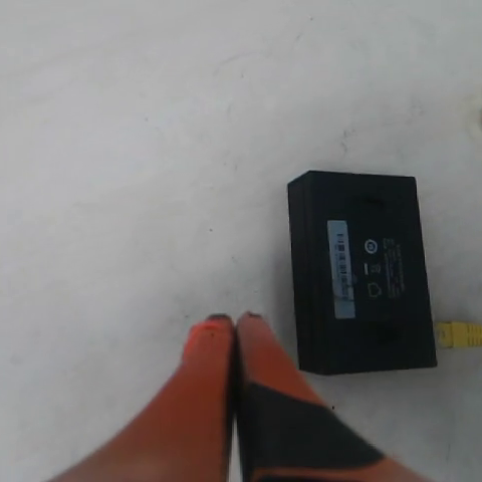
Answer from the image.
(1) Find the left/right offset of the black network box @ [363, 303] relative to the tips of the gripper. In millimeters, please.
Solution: From here, 52 millimeters to the right.
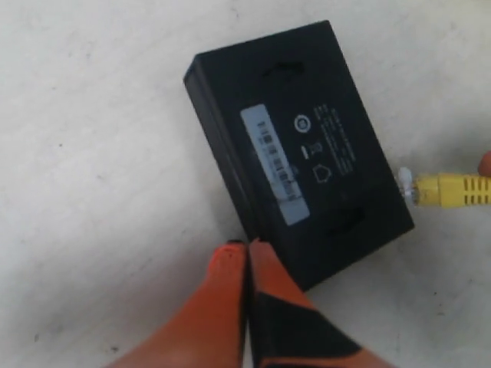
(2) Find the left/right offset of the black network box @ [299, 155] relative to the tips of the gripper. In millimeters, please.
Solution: From here, 16 millimeters to the right.
